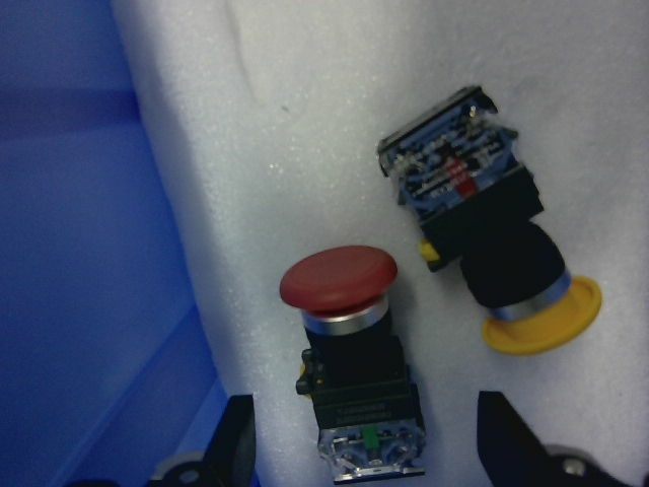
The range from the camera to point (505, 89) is 17.0 cm.
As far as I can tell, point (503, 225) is 14.9 cm from the camera.
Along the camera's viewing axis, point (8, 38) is 12.7 cm out.
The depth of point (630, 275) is 18.7 cm.
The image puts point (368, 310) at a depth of 16.4 cm.
